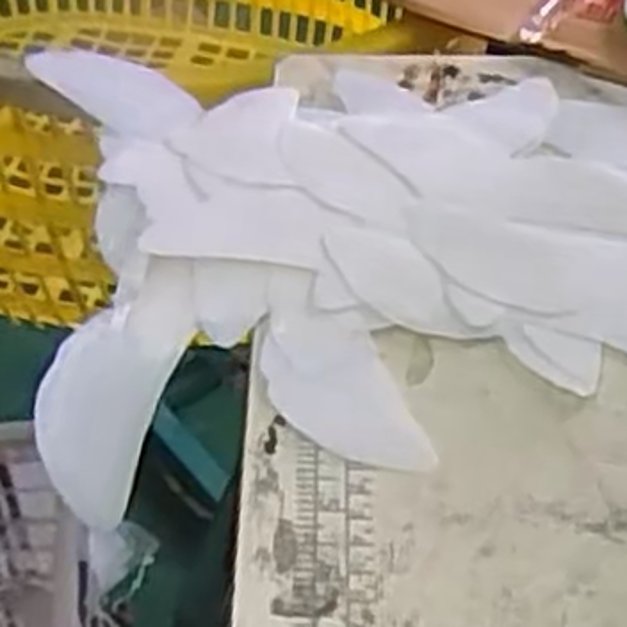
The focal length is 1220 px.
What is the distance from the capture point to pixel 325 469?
16.94 inches

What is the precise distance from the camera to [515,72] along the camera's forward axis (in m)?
0.593

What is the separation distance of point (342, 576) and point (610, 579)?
3.33 inches

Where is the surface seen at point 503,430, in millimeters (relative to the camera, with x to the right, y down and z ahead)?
(68, 41, 442)

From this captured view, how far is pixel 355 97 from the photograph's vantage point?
578mm

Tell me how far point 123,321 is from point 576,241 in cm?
18.7

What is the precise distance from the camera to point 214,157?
539 millimetres

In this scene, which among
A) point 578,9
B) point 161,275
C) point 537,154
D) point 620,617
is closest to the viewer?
point 620,617

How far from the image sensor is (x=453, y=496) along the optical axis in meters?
0.421

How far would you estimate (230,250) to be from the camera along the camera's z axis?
19.55 inches

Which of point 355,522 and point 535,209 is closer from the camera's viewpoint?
point 355,522

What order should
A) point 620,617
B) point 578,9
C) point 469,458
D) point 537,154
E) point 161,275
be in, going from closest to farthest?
point 620,617, point 469,458, point 161,275, point 537,154, point 578,9

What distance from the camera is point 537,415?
44.7cm

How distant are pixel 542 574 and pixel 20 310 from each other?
1.751 feet

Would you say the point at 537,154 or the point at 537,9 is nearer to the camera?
the point at 537,154

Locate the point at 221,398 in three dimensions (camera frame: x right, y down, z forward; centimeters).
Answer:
(-10.6, 9.5, 144.3)

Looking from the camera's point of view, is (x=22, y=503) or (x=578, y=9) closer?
(x=578, y=9)

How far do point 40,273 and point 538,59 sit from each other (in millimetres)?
364

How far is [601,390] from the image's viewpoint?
454mm

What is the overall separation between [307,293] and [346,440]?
69mm

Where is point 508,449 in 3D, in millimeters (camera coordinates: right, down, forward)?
(68, 47, 436)

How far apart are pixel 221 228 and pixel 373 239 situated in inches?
2.47

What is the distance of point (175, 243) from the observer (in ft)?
1.632
